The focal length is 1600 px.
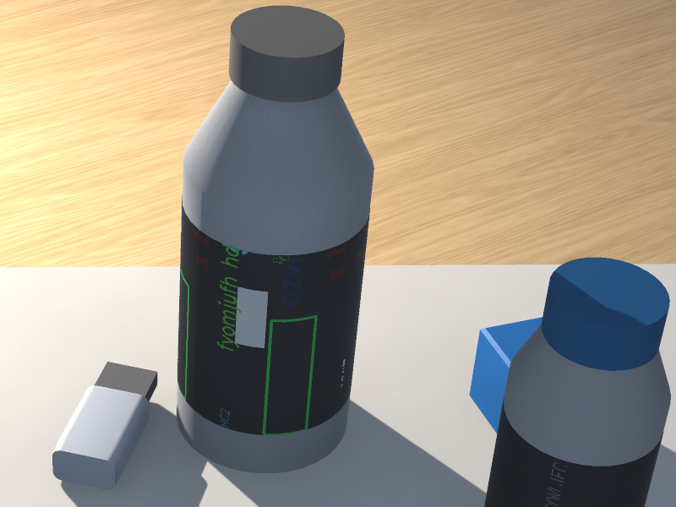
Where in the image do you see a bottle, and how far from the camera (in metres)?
[273, 250], 0.426 metres

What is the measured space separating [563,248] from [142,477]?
735mm

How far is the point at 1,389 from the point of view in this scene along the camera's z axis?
49.4 centimetres

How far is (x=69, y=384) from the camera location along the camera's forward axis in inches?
19.61

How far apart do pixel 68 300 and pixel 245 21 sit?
152 mm

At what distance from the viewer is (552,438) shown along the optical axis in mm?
399

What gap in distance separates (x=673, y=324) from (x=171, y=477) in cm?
18.8

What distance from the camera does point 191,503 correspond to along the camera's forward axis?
1.506 ft

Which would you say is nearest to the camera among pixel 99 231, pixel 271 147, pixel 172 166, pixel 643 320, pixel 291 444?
pixel 643 320

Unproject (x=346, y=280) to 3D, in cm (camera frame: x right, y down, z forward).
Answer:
(0.2, 0.7, 44.4)

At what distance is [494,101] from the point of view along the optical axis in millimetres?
1338

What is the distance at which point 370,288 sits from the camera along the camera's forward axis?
21.77 inches

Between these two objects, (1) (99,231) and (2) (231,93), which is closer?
(2) (231,93)

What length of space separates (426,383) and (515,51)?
940 mm

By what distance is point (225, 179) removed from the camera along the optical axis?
16.62 inches

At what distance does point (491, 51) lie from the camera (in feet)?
4.64

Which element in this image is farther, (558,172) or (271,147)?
(558,172)

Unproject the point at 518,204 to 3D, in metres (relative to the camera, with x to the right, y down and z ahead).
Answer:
(0.137, -0.037, 1.208)
